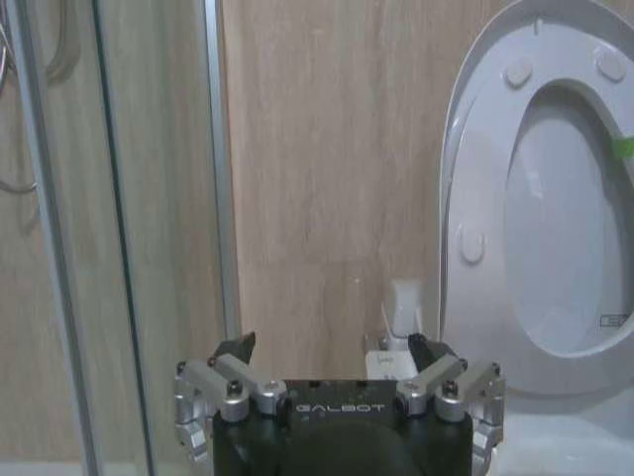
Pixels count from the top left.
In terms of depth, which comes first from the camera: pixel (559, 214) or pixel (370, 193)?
pixel (559, 214)
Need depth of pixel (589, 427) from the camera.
512 millimeters
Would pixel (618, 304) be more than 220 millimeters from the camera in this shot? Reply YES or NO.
YES
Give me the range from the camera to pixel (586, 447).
502 millimeters
